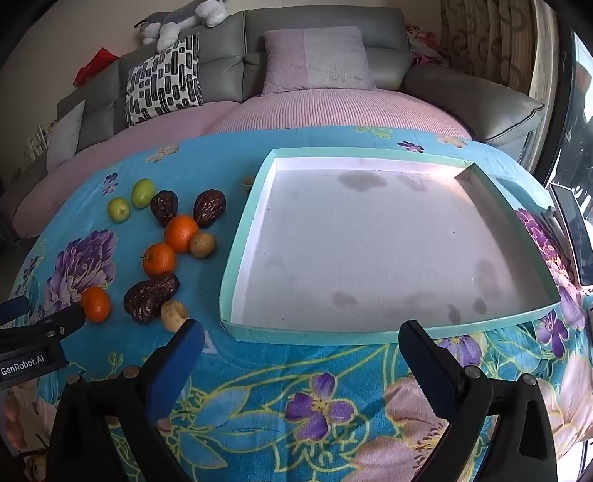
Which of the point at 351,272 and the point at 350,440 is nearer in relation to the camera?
the point at 350,440

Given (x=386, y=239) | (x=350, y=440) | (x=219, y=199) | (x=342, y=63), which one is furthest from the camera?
(x=342, y=63)

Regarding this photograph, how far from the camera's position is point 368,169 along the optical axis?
291 mm

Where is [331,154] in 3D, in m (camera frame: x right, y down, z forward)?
(0.044, -0.110, 0.283)

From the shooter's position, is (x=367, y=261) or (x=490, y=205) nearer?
(x=367, y=261)

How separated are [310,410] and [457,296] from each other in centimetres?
14.3

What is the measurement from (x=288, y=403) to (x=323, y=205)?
189mm

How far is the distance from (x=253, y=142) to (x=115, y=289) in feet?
1.059

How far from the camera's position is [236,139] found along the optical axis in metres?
0.414

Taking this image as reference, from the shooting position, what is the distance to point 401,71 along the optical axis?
767 millimetres

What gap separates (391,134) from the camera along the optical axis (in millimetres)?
389

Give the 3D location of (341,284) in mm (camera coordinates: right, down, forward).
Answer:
(35, 33, 178)

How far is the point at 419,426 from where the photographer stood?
0.096 metres

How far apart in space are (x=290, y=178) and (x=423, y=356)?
0.832 feet

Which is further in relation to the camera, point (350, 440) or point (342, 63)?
point (342, 63)

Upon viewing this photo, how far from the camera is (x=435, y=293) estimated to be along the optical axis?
16.2 centimetres

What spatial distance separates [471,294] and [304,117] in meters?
0.492

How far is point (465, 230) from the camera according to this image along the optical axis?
20.5 centimetres

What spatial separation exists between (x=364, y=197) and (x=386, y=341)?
0.533ft

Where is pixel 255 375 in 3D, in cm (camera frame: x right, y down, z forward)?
(-2.7, 8.6, 13.4)

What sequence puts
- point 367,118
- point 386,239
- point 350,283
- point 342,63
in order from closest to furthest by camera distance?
point 350,283
point 386,239
point 367,118
point 342,63

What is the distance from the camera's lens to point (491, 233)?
0.198 m

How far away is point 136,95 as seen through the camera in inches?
27.48
